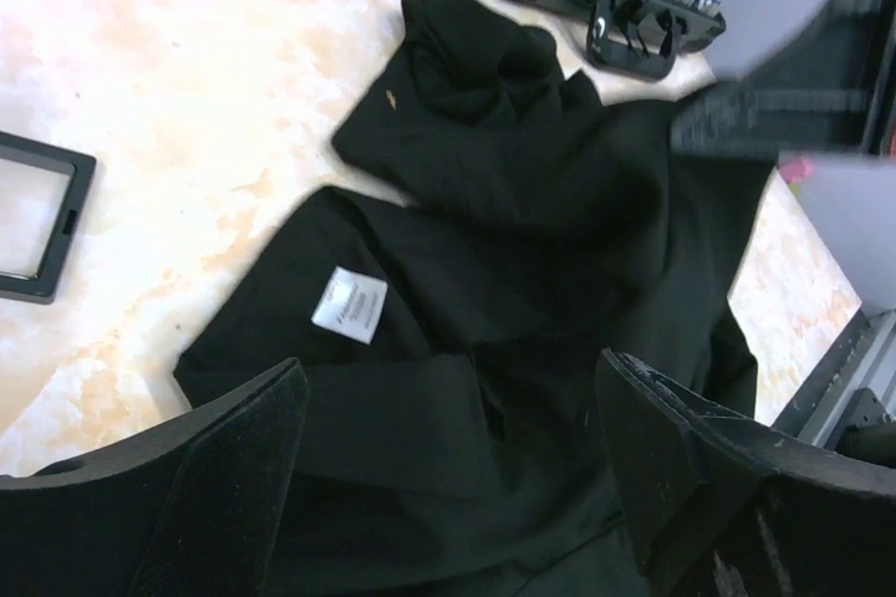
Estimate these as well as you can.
**Is the gripper going to be short of the black garment at 563,251 even after moving 94 millimetres in the direction it points?**
yes

**which way to nudge the arm for the black garment at 563,251, left or right
Reply in plain English.**
Looks like right.

